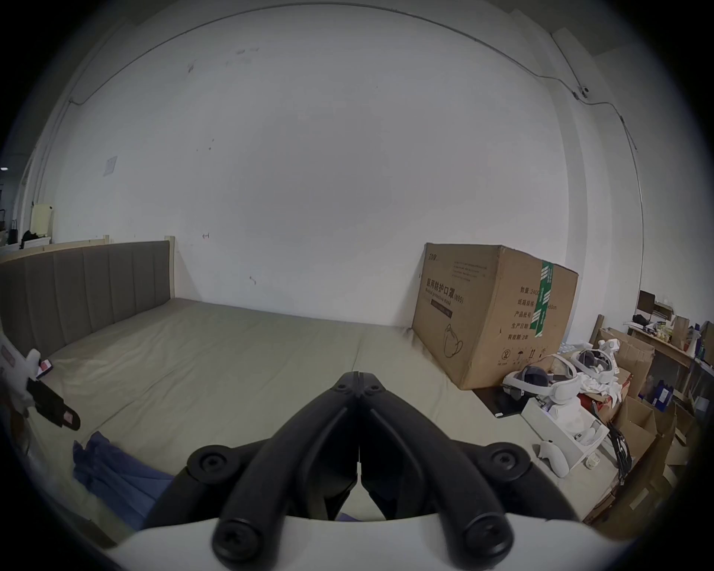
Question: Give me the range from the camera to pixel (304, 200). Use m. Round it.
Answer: 1.03

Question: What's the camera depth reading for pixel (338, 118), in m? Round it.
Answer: 0.95

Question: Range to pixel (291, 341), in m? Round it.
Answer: 0.82

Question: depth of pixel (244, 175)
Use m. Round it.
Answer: 0.97

